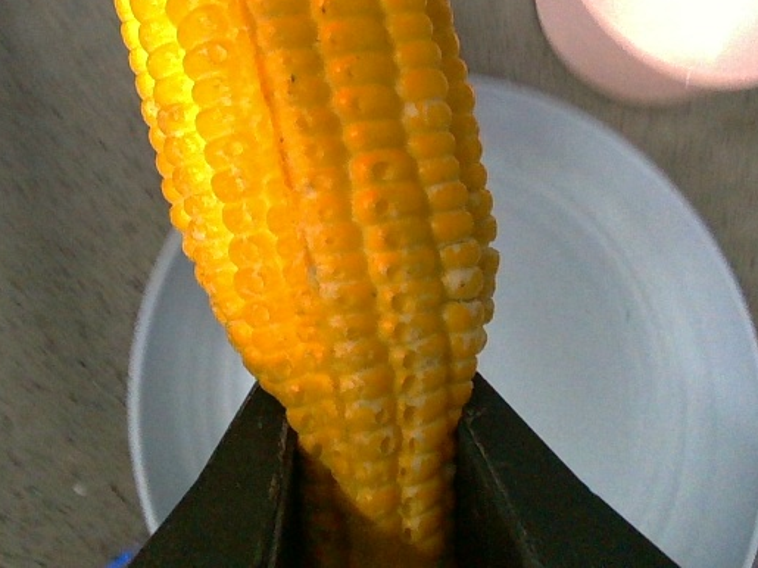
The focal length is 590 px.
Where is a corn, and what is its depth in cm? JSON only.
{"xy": [289, 34], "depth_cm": 7.1}
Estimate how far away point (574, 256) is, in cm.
23.7
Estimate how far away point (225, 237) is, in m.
0.075
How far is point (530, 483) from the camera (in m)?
0.066
